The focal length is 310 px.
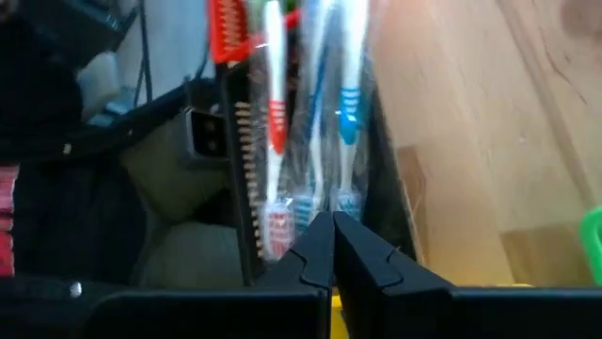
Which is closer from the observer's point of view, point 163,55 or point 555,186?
point 555,186

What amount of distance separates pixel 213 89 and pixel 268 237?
162 millimetres

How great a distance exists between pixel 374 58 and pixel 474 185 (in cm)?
10.8

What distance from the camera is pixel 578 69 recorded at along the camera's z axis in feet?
0.504

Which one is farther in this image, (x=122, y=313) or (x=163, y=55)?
(x=163, y=55)

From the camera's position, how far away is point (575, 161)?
15.2 cm

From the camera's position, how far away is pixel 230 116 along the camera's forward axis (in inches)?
8.86

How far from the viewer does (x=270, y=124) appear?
18.8 cm

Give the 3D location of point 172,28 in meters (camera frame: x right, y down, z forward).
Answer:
(-0.824, -0.858, 1.850)

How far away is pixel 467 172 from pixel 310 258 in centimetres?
14.5

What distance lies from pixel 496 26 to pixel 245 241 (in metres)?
0.202

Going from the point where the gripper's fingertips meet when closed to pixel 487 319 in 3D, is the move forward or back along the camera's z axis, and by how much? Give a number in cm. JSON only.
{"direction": "back", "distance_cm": 7.4}

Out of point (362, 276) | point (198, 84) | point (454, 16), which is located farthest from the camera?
point (198, 84)

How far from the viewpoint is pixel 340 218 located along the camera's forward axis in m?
0.097

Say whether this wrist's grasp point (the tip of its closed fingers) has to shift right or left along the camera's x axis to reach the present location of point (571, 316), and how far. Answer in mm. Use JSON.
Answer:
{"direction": "right", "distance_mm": 20}

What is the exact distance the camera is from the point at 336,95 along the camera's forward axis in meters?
0.168

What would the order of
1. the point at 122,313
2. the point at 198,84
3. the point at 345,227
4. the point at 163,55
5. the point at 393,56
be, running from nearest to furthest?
the point at 122,313 → the point at 345,227 → the point at 393,56 → the point at 198,84 → the point at 163,55

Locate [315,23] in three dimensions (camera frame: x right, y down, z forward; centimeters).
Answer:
(0.4, -7.3, 15.1)

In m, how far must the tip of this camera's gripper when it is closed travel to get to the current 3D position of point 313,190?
0.086

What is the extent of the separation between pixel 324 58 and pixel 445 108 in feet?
0.275

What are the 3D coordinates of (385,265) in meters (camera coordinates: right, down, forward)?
(0.017, 0.021, 0.067)

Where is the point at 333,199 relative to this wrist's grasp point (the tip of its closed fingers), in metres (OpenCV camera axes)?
(0.006, 0.000, 0.082)

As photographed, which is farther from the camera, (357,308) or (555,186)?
(555,186)

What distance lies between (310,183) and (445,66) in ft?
0.365

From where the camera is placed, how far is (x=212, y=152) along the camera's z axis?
0.842 feet

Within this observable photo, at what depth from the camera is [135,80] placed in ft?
6.623

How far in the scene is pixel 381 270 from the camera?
0.212 feet
